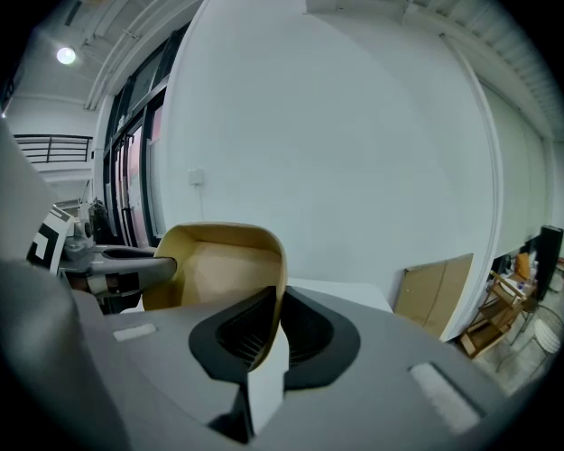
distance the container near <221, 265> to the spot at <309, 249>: 19.8 inches
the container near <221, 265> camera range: 5.9 inches
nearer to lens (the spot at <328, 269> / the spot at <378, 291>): The spot at <378, 291>
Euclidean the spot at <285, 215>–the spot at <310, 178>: 7.6 inches
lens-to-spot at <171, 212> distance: 30.4 inches
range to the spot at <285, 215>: 23.7 inches
